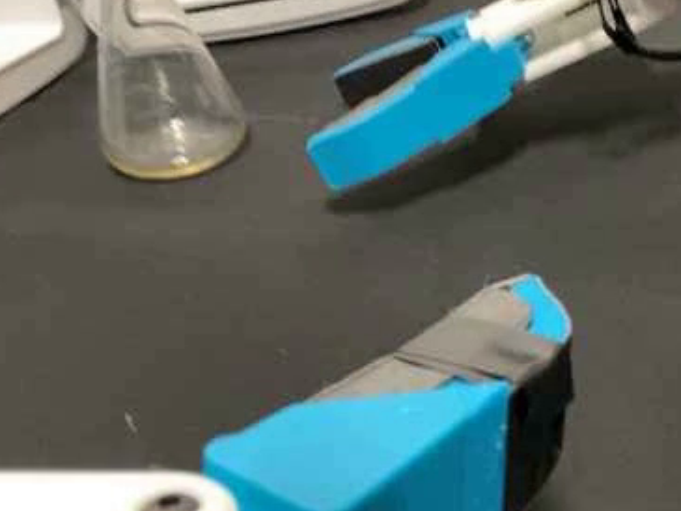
Seen from the camera, of the surface at (x=161, y=79) and the surface at (x=286, y=256) the further one is the surface at (x=161, y=79).
Relative to the camera, the surface at (x=635, y=204) sits at a depth of 370 millimetres.
The camera is separated from the flask near (x=157, y=68) by 448 millimetres.
The camera sees the surface at (x=293, y=235) at a depth of 394 millimetres.
